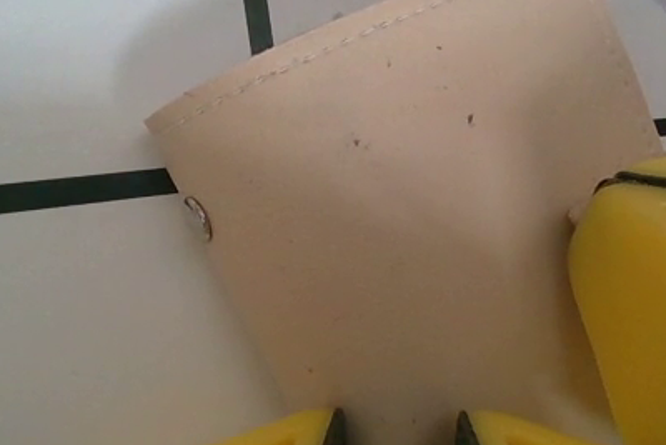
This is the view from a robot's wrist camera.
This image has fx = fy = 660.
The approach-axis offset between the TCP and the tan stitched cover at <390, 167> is 0.016 meters.
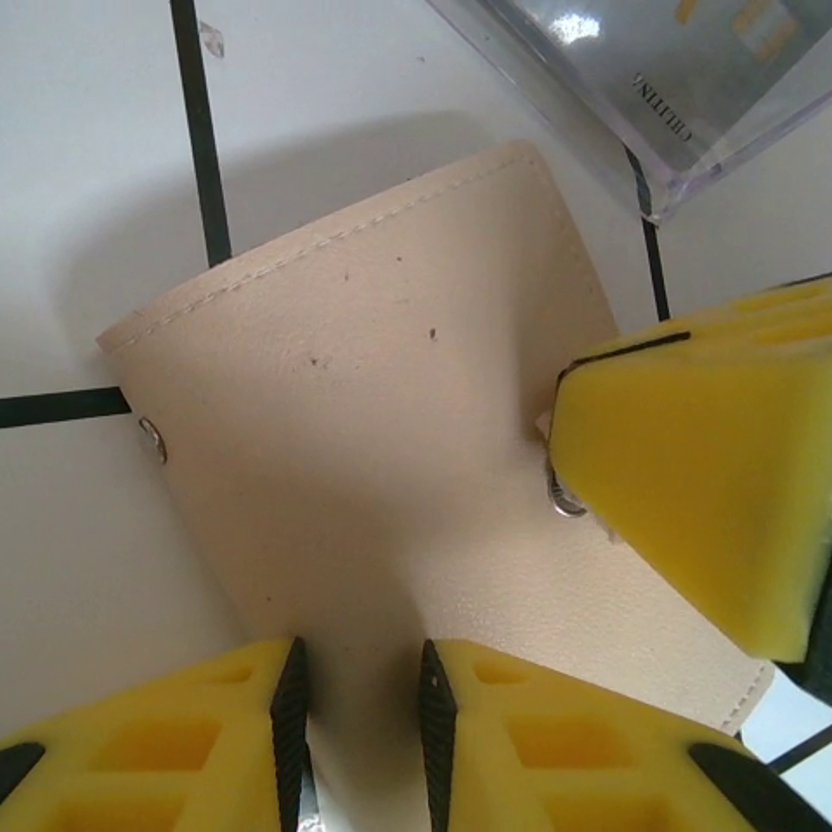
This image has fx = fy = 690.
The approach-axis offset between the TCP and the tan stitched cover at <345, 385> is 0.016 meters.
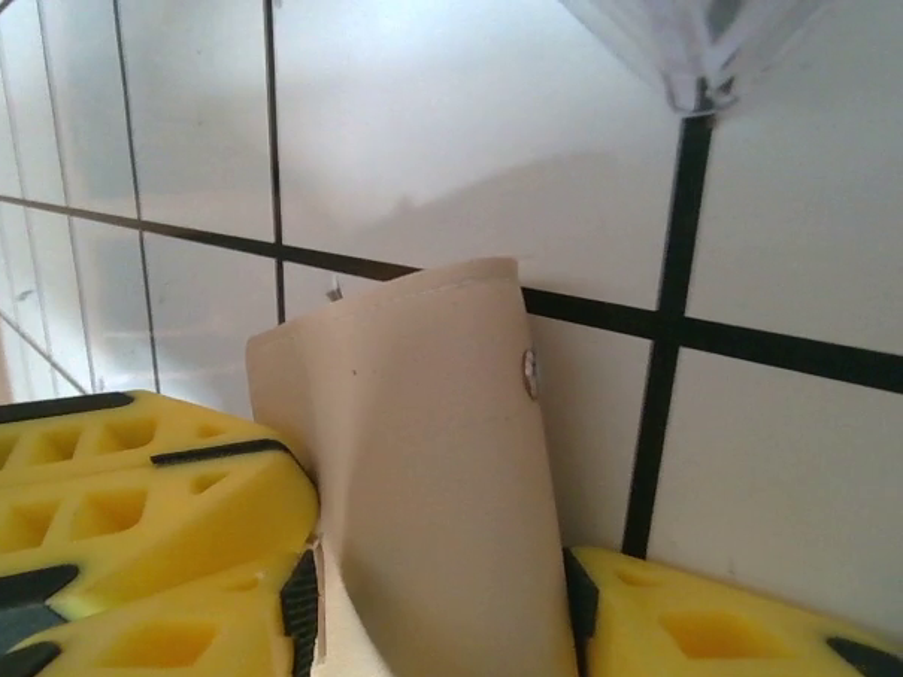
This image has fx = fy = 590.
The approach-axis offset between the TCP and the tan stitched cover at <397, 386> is 0.007 meters.
